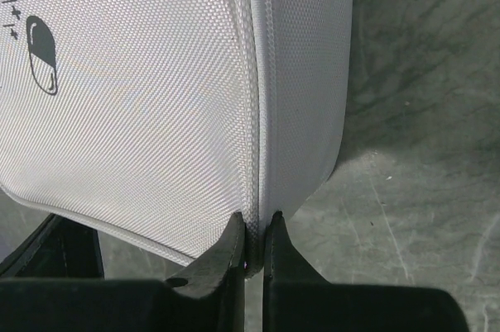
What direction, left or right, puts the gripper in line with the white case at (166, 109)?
Left, no doubt.
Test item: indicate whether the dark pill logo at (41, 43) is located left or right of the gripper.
Left, no doubt.
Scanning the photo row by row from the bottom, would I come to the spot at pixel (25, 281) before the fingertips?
Yes.
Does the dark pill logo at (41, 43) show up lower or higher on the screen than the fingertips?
The dark pill logo at (41, 43) is higher in the picture.
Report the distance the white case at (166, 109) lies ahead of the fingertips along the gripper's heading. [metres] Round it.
Approximately 0.03m.
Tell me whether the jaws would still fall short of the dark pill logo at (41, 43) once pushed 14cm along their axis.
no
